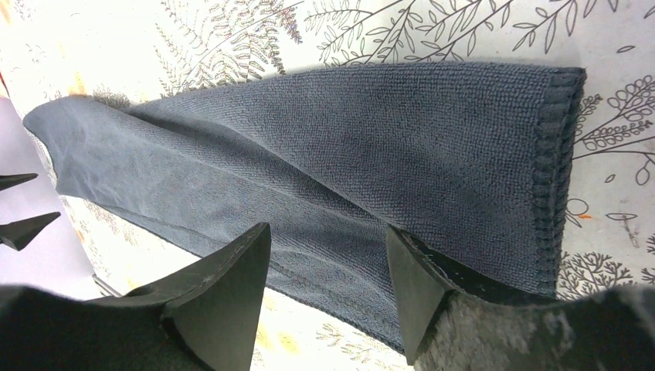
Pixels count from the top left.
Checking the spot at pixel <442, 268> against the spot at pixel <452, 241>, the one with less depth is the spot at pixel <442, 268>.
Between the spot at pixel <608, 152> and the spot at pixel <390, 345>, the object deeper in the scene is the spot at pixel <390, 345>.
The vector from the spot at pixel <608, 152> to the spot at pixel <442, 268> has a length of 0.058m.
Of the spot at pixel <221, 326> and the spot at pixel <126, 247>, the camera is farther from the spot at pixel <126, 247>.
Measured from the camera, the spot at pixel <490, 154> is 0.109m away.
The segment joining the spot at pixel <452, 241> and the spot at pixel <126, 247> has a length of 0.483m.
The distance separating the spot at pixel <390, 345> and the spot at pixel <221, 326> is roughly 0.126m.
